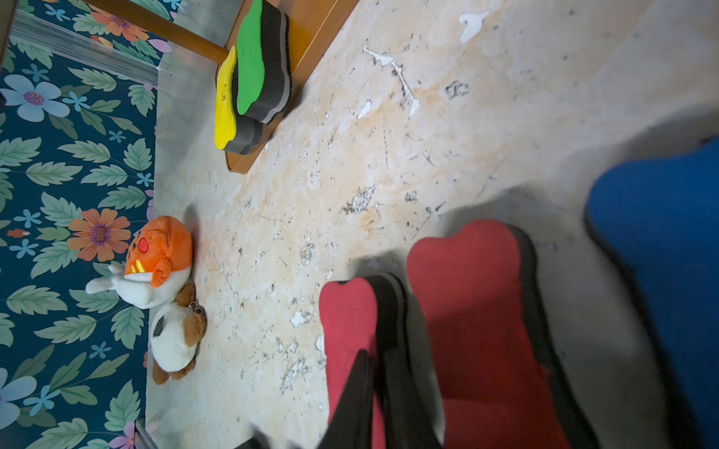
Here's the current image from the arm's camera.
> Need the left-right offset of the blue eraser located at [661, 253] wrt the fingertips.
right: 58 mm
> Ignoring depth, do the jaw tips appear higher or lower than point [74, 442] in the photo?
higher
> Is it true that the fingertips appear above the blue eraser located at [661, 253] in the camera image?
no
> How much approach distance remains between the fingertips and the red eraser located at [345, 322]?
11 mm
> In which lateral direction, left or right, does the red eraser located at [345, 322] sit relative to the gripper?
left
